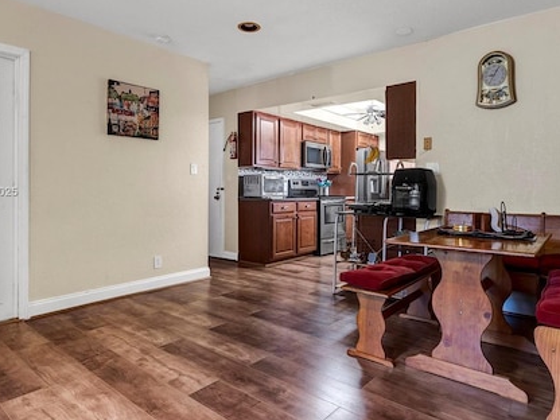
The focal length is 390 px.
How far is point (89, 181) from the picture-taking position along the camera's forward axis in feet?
11.3

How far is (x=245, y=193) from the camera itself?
5.43 metres

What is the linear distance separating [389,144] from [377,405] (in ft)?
9.25

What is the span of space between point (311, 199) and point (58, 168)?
138 inches

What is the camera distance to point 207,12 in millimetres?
3132

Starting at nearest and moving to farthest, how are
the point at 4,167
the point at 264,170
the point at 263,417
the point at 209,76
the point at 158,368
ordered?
the point at 263,417 → the point at 158,368 → the point at 4,167 → the point at 209,76 → the point at 264,170

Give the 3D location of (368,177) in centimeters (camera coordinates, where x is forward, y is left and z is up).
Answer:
(462, -103, 39)

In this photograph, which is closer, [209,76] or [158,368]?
[158,368]

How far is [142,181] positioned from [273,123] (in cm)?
228

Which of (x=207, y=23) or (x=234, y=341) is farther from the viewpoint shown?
(x=207, y=23)

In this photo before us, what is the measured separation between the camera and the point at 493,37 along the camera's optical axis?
339 cm

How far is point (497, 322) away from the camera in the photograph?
2756mm

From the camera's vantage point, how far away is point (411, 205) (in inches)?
144

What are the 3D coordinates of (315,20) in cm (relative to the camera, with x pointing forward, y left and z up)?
(330, -30, 162)

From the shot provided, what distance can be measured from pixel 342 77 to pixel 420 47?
35.9 inches

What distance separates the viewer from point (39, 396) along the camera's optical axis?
6.42ft

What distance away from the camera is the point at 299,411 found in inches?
72.4

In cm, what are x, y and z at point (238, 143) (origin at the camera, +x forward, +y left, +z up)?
(538, 57, 93)

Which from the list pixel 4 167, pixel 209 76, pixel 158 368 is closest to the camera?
pixel 158 368

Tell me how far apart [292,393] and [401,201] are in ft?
7.43

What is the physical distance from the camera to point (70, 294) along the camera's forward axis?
3.35 metres

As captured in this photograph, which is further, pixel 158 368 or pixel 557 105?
pixel 557 105

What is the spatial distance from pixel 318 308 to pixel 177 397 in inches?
64.0
